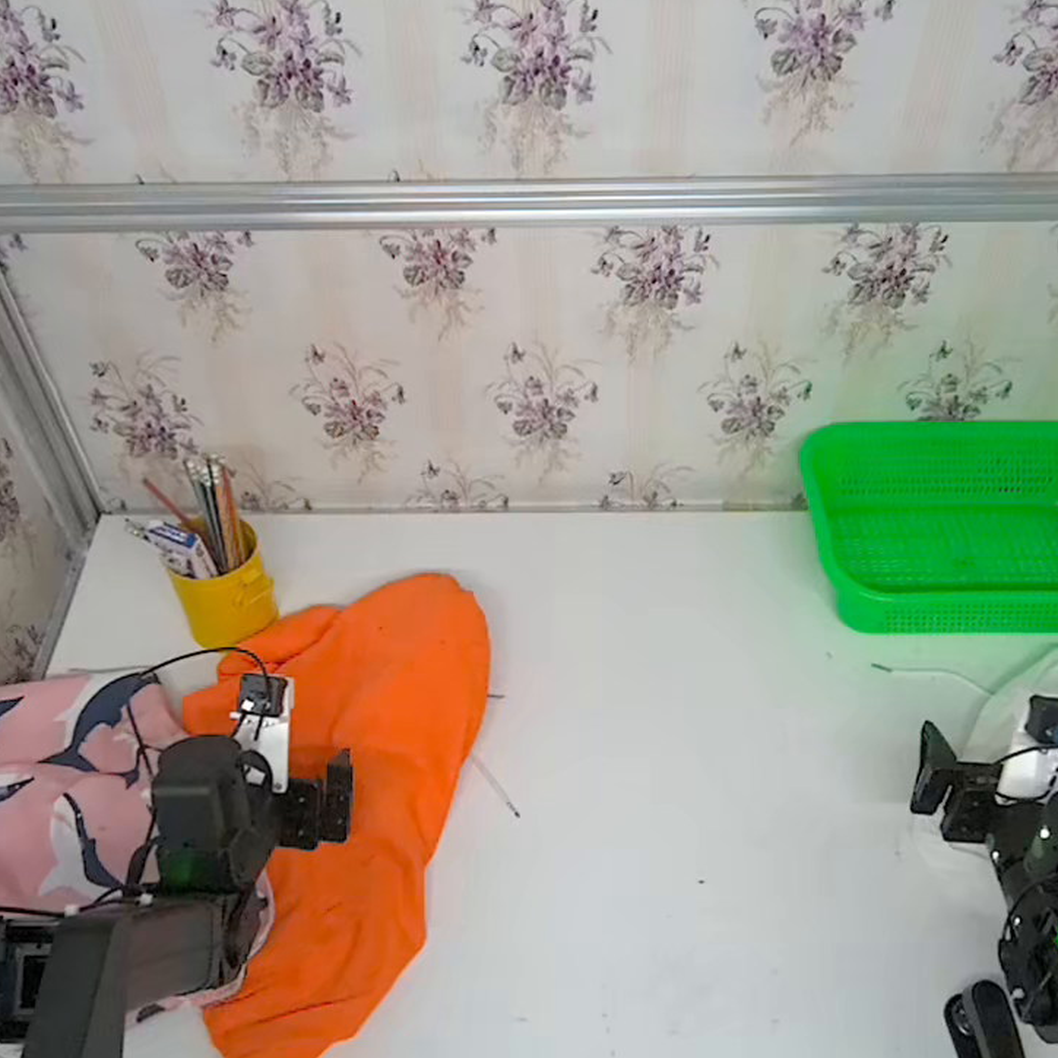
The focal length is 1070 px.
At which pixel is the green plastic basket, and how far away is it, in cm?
(925, 529), 122.7 cm
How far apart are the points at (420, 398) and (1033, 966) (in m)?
0.804
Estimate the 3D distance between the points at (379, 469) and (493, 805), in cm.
44.1
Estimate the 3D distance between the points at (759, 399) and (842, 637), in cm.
27.7
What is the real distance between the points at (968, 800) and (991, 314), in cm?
54.7
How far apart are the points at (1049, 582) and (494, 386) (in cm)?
64.5
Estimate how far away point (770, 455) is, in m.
1.226
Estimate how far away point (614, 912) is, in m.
0.918
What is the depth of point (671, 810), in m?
0.980
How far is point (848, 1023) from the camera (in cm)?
86.7
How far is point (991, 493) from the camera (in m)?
1.170
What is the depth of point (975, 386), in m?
1.168
